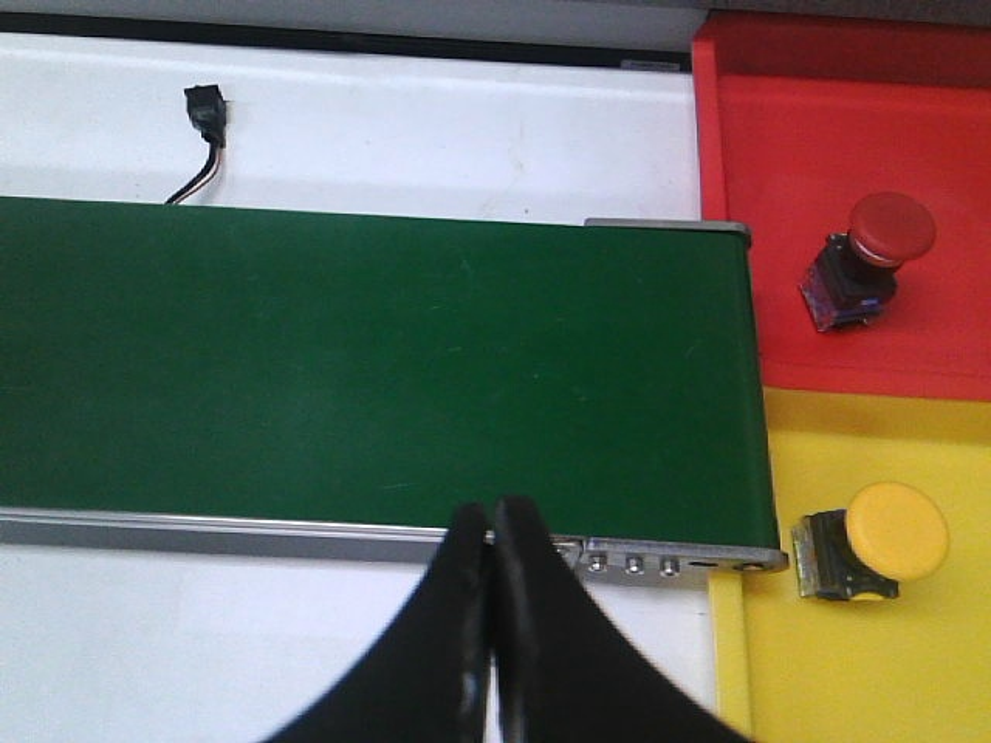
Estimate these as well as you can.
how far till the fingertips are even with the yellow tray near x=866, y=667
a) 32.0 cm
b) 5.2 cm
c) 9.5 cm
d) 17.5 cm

d)

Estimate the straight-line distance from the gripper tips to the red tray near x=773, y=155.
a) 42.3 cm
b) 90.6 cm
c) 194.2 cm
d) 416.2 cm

a)

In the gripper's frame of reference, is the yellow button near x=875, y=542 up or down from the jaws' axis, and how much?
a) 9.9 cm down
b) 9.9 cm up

a)

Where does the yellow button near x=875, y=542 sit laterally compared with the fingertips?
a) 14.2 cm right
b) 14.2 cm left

a)

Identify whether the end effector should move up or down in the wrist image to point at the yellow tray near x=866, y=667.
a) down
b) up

a)

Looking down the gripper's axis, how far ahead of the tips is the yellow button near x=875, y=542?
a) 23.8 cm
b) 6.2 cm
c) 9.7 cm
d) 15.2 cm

d)

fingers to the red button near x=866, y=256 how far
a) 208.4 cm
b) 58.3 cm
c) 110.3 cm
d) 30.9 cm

d)

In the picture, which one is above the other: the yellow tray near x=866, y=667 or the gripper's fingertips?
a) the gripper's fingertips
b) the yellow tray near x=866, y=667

a)

